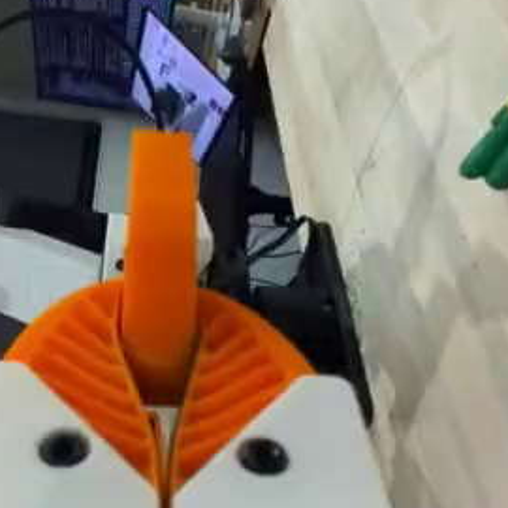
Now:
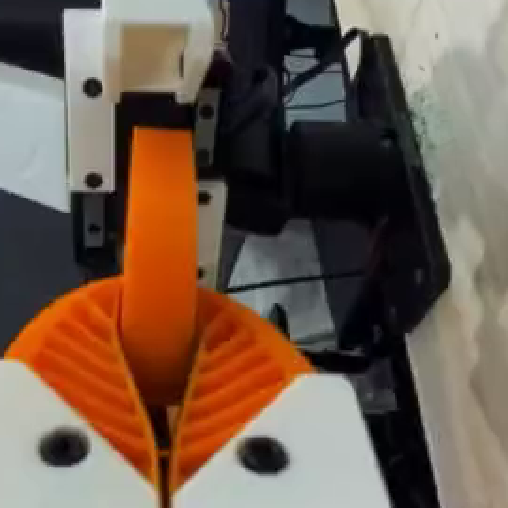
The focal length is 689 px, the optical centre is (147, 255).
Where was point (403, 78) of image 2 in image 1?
[340, 257]
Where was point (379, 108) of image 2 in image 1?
[322, 279]
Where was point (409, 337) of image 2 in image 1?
hidden
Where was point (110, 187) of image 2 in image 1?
hidden
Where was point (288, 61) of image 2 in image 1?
[253, 231]
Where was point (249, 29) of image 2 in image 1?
[218, 195]
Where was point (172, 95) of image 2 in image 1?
hidden
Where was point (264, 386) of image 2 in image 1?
on the gripper
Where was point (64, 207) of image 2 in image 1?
hidden
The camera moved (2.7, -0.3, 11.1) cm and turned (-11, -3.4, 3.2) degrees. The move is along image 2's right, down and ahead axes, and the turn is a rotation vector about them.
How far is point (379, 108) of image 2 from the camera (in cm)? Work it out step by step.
Match in image 1: (322, 279)
Lens distortion: small
Corrected for the turn = (322, 279) rotated by (11, 3.4, -3.2) degrees = (366, 134)
Disparity in y = 134 - 108 = 26 px
Pixels from centre = 134 - 255 = -121 px
Depth = (focal length × move down - pixels from centre × move ahead) / disparity = (689 × (-0.3) - (-121) × 11.1) / 26 = (-206.7 - (-1343.1)) / 26 = 1136.4 / 26 = 43.7 cm
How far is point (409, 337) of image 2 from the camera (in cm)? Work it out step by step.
Match in image 1: hidden, so can't triangulate
Depth by eye ≈ 41.0 cm
